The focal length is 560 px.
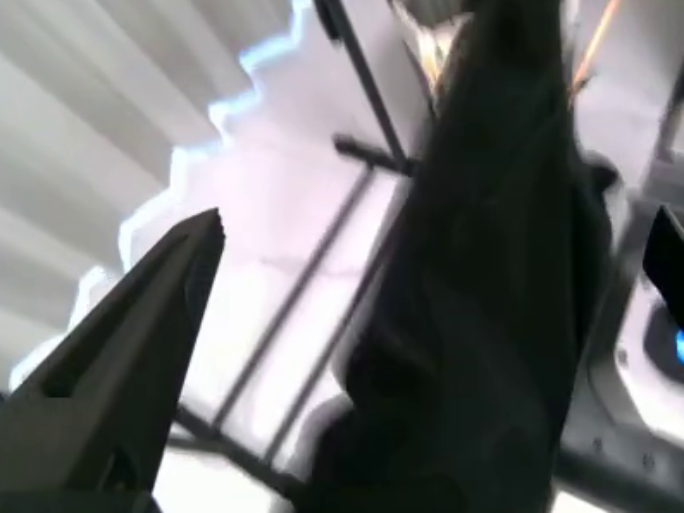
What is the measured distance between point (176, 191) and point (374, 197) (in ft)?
1.712

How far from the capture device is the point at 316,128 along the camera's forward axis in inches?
56.71

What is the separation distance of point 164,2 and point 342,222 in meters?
0.623

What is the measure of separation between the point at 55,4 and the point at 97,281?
0.625 m

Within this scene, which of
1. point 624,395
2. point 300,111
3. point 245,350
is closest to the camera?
point 624,395

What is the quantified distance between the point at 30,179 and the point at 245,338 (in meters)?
0.543

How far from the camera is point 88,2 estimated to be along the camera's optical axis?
1.114 m

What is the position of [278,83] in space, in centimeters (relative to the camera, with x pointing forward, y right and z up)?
(153.8, -17.0, 47.4)

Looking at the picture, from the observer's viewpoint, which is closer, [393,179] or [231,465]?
[231,465]

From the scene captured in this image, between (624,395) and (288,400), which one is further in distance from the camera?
(288,400)

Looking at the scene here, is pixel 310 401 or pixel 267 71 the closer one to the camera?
pixel 310 401

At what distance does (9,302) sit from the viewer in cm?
123.0

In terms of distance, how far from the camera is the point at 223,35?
139.7 centimetres

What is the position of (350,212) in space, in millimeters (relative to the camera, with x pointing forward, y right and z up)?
(1305, 24, 102)

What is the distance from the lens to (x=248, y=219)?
1.382 meters

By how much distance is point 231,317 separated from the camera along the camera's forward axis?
1283 mm

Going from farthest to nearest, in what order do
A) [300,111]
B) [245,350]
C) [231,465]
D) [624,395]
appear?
[300,111] > [245,350] > [231,465] > [624,395]

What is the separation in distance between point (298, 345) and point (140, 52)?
0.719 m

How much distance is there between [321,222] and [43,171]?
1.929 feet

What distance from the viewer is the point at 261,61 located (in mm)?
1584

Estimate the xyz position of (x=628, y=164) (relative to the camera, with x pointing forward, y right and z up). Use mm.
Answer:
(1131, 608, 195)

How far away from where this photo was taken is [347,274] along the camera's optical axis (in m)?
1.240

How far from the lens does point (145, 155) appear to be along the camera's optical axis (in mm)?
1369
